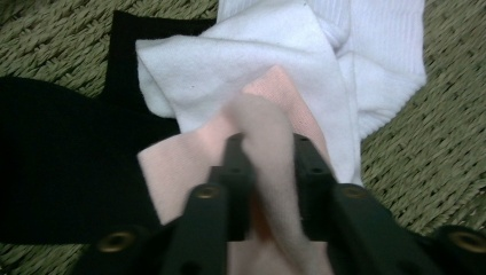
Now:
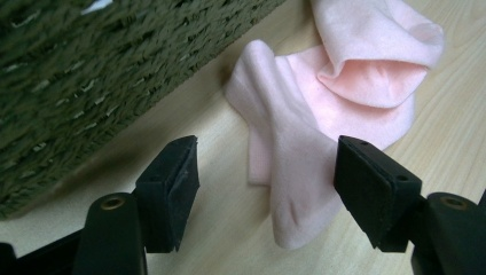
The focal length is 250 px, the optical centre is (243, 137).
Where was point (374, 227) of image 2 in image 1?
on the gripper
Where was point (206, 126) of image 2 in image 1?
out of view
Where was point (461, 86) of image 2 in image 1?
out of view
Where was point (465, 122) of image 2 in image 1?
out of view
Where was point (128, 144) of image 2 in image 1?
out of view
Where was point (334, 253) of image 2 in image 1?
out of view
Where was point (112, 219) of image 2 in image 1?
on the gripper
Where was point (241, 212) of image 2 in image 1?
out of view
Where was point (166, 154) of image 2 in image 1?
on the gripper
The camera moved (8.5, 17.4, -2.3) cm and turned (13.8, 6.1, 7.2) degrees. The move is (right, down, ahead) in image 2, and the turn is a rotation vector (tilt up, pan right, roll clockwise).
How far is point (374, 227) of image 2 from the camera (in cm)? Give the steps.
Match in image 1: it moves with the camera, so can't triangulate
Depth by eye ≈ 7.3 cm
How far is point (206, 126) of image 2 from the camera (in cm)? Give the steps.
Match in image 1: out of view, so can't triangulate
Depth by eye ≈ 13.9 cm
